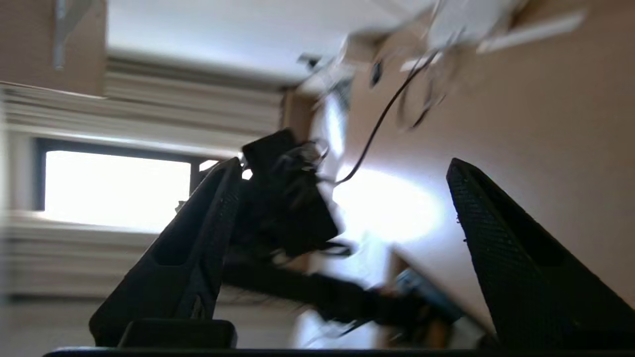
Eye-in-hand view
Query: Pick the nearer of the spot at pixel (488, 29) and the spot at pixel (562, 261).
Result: spot at pixel (562, 261)
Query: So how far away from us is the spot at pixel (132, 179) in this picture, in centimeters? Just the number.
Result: 284.0
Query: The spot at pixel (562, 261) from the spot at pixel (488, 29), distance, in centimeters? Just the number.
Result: 52.0
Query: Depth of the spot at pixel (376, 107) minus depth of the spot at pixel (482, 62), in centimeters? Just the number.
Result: 46.5
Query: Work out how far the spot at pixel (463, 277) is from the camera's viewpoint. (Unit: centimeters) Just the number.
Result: 53.7
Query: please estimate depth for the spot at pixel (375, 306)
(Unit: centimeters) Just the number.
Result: 66.3
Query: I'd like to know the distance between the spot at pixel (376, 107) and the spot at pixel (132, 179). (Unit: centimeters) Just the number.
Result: 262.7
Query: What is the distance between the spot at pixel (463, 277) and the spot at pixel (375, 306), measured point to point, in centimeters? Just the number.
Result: 20.3
